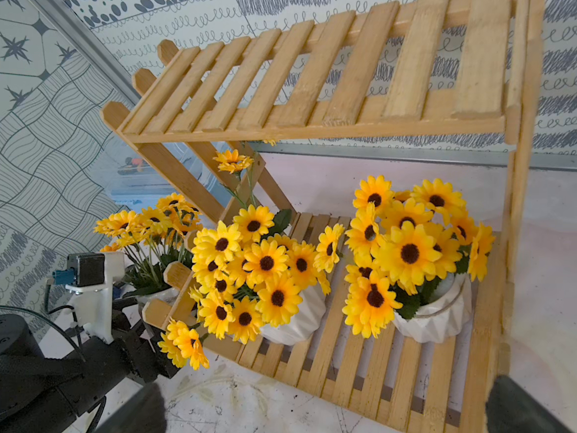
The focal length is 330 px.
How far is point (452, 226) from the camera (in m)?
0.249
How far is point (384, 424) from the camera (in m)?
0.319
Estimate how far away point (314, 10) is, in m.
0.414
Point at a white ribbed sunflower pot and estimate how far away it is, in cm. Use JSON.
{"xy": [301, 327], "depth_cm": 36.6}
